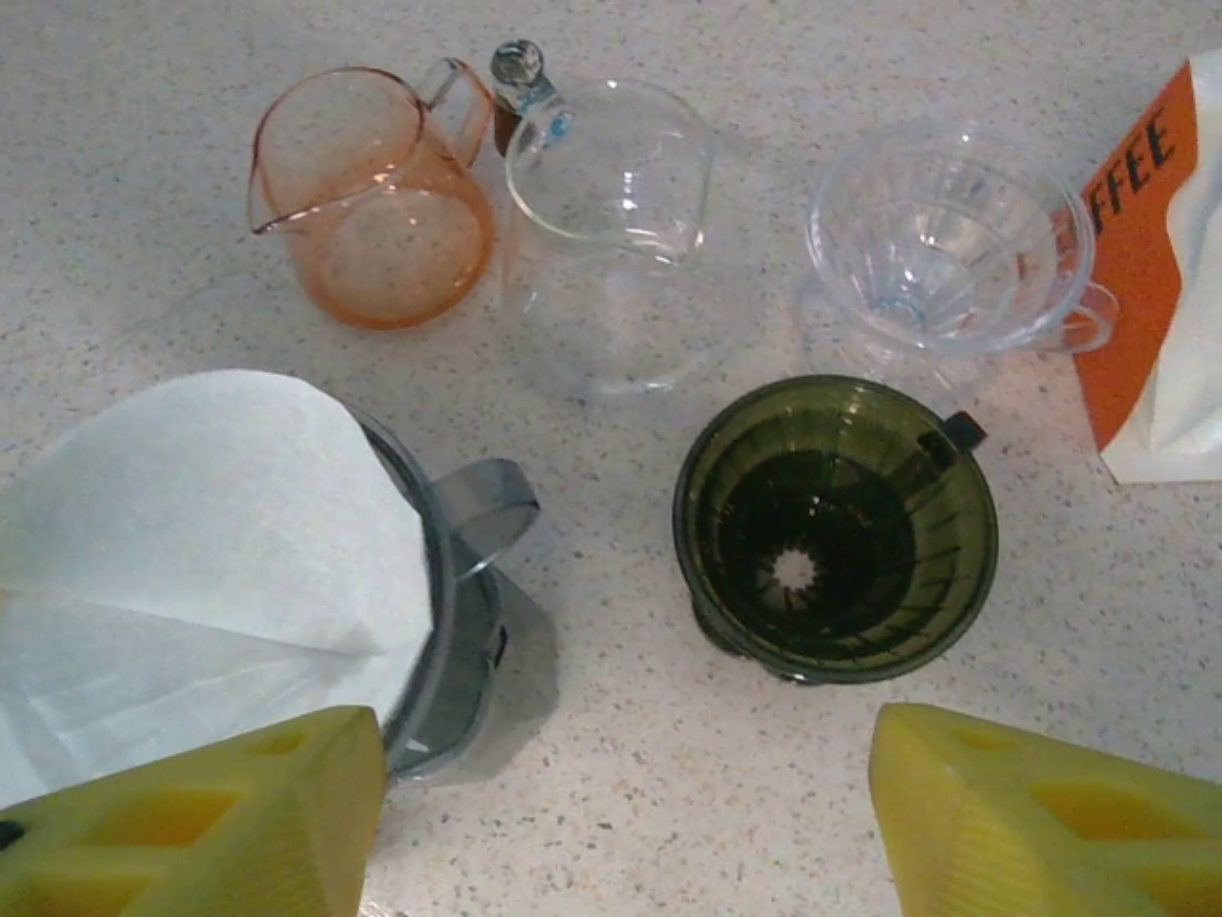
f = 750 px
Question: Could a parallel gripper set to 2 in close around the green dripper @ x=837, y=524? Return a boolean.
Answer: false

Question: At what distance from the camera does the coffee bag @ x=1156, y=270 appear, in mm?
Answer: 284 mm from the camera.

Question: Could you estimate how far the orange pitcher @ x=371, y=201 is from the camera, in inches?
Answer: 16 in.

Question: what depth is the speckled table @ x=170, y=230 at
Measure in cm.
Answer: I'd say 41 cm.

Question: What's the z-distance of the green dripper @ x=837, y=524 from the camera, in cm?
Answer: Roughly 31 cm.

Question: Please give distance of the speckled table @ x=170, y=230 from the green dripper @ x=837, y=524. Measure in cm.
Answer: ~39 cm

